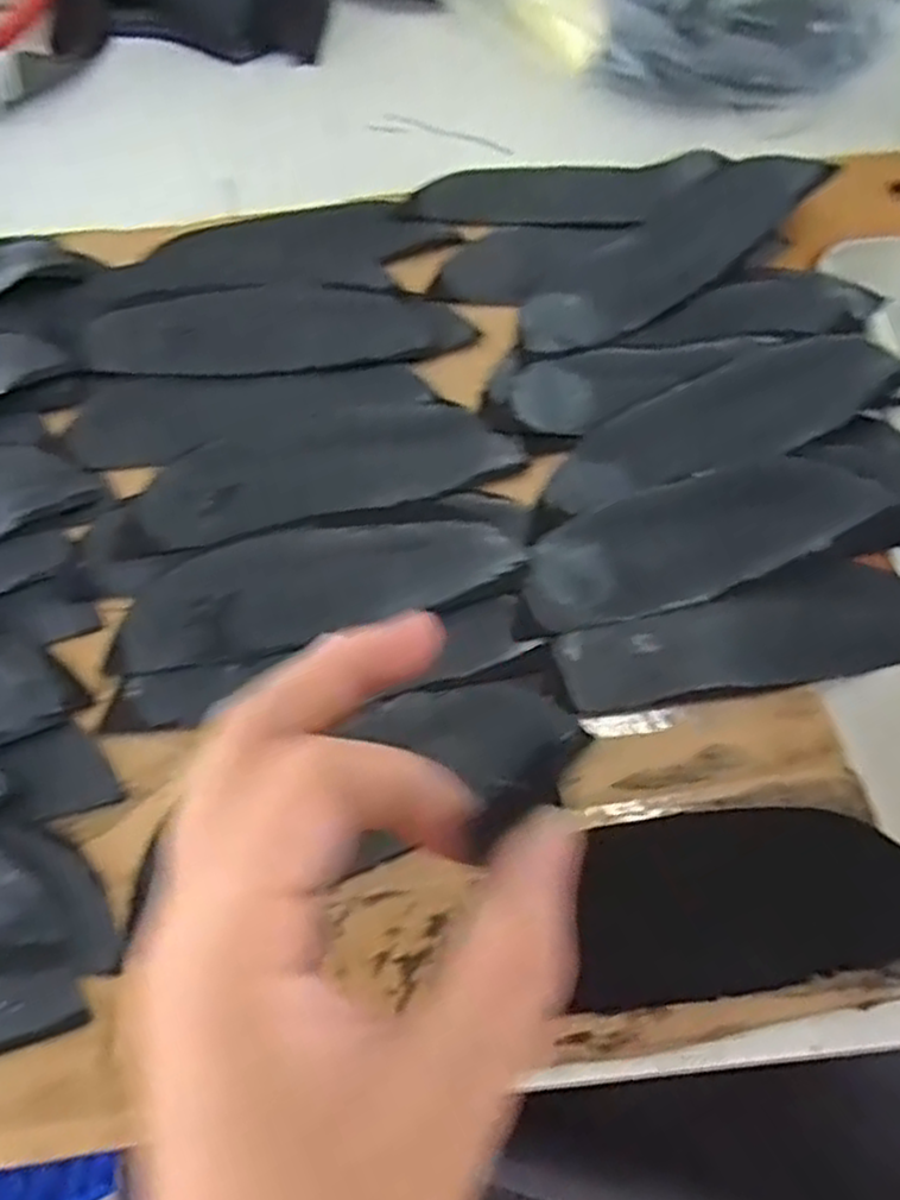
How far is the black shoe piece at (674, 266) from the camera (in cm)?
36.8
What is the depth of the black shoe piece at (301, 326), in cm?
36.5
